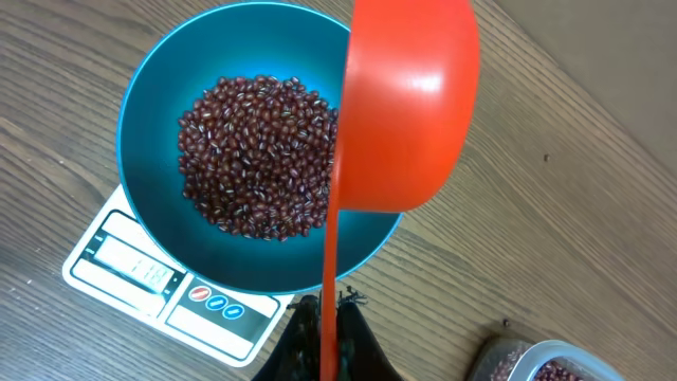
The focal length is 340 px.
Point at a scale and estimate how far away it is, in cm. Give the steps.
Pixel: (219, 319)
Opposite edges: (87, 230), (264, 342)
Size in the image = √((264 - 87)² + (342 - 230)²) = 209 px
Actual size ≈ 15.2 cm
Distance = focal length · actual size / size in the image = 340 · 15.2 / 209 = 24.7 cm
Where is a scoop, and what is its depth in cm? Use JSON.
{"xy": [413, 65], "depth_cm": 8.8}
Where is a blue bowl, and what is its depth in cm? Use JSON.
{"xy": [250, 38], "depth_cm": 21.5}
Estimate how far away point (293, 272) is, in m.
0.212
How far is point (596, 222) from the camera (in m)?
0.390
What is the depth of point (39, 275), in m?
0.244
